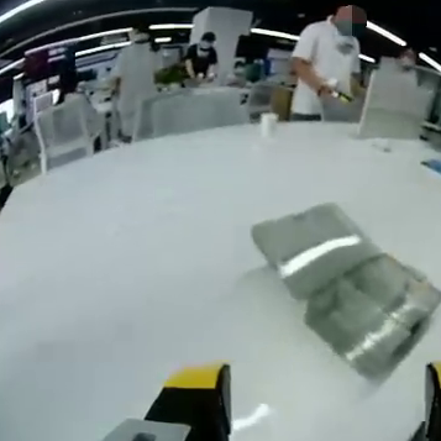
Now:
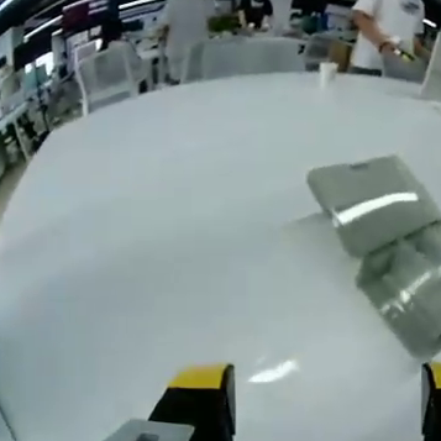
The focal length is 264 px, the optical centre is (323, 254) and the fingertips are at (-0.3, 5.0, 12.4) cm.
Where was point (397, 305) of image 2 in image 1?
[345, 337]
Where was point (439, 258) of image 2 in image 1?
[380, 290]
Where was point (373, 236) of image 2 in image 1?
[317, 280]
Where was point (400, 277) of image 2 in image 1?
[346, 311]
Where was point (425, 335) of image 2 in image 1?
[376, 359]
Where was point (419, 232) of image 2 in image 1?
[358, 269]
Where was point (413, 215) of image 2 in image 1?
[352, 256]
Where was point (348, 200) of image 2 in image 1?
[292, 251]
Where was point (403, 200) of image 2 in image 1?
[343, 245]
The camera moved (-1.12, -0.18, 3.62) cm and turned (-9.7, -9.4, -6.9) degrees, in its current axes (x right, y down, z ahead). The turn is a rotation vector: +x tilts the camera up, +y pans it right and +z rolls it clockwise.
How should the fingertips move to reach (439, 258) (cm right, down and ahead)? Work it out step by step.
Same point in image 1: (380, 290)
Lens distortion: too large to triangulate
Depth ~ 28.5 cm
Right of the camera ~ 13.4 cm
Down from the camera ~ 0.5 cm
Offset = (right, down, depth) - fingertips = (13.4, 0.5, 28.5) - (-0.3, 5.0, 12.4) = (13.7, -4.5, 16.1) cm
Between the fingers? no
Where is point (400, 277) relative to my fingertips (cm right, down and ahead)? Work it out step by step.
Same point in image 1: (346, 311)
Lens distortion: too large to triangulate
Depth ~ 27.2 cm
Right of the camera ~ 8.3 cm
Down from the camera ~ 2.4 cm
Offset = (right, down, depth) - fingertips = (8.3, 2.4, 27.2) - (-0.3, 5.0, 12.4) = (8.6, -2.6, 14.8) cm
Between the fingers? no
